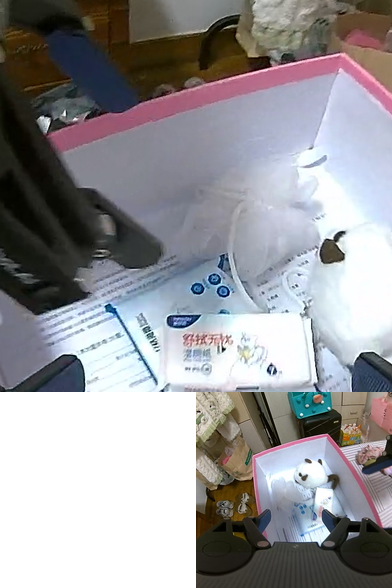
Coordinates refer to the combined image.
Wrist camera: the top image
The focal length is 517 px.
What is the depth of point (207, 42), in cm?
143.9
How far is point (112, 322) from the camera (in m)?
0.32
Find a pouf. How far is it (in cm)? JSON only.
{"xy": [259, 196], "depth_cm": 32.2}
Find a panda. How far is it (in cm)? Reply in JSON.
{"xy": [370, 294], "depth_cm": 27.6}
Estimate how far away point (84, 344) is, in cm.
30.4
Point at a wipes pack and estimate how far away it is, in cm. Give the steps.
Location: (236, 352)
Edge pixels: (160, 356), (313, 350)
Size in the image = sqrt((313 - 160)^2 + (356 - 350)^2) = 153 px
Physical size ≈ 8.4 cm
Depth = focal length * physical size / size in the image = 517 * 8.4 / 153 = 28.4 cm
